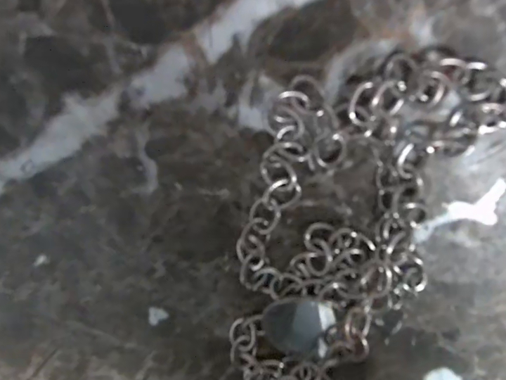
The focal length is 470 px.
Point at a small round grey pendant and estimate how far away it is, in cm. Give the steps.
Position in the image: (295, 320)
Endpoints: (262, 322), (327, 329)
Size in pixels = √((327 - 262)² + (329 - 322)²) = 65 px
Actual size ≈ 1.3 cm
Distance from the camera = focal length · actual size / size in pixels = 470 · 1.3 / 65 = 9.4 cm
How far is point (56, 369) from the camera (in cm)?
10.3
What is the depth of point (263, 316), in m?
0.095
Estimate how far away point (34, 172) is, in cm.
8.6
